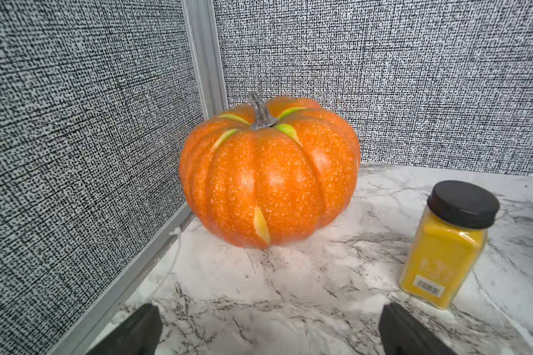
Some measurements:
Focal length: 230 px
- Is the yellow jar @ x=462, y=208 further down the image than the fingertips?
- no
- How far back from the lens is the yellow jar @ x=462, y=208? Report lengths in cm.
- 17.1 centimeters
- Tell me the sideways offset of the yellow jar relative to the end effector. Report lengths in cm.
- right by 14.5 centimeters
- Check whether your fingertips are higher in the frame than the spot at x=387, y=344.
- yes
